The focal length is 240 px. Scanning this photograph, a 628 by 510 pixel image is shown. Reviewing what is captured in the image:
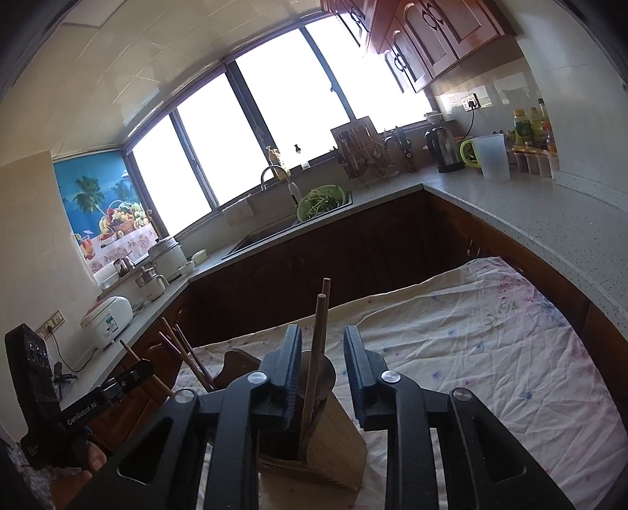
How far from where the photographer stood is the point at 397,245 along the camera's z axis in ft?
3.691

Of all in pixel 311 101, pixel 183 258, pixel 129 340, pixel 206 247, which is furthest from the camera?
pixel 206 247

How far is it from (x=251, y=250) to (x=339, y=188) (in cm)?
59.7

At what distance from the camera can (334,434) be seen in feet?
0.538

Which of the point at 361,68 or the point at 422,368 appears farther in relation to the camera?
the point at 361,68

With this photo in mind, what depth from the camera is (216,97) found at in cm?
149.7

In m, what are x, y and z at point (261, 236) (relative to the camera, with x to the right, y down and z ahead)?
(-0.386, -0.221, 1.579)

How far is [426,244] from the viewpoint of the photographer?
1101 mm

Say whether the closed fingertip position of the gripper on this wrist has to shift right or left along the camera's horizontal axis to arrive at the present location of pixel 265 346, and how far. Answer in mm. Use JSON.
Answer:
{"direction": "left", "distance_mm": 115}

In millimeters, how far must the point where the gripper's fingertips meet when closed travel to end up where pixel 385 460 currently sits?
203

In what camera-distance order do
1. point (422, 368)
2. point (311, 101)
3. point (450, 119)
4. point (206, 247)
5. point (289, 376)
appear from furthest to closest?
point (206, 247) > point (311, 101) > point (450, 119) > point (422, 368) > point (289, 376)

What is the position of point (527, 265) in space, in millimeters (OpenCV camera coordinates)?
(428, -7, 360)

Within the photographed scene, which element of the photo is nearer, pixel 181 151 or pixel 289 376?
pixel 289 376

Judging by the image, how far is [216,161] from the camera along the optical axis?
1749 millimetres

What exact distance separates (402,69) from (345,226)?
1.040 metres

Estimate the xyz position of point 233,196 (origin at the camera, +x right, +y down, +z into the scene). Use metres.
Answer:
(-0.711, -0.607, 1.870)

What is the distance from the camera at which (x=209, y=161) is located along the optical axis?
1.756 meters

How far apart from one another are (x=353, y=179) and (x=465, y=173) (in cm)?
73.4

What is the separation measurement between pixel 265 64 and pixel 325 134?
0.807m

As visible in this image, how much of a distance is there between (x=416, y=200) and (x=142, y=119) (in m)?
2.425

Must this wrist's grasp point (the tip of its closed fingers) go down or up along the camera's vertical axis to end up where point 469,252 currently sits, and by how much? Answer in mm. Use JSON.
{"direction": "up", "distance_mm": 91}

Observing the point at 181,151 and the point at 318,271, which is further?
the point at 181,151

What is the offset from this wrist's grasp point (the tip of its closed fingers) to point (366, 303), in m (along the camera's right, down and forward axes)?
(0.087, 0.027, 0.318)

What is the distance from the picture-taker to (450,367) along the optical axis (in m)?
0.269

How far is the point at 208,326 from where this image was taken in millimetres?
1402

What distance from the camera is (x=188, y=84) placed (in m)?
1.384

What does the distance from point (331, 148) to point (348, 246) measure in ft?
2.891
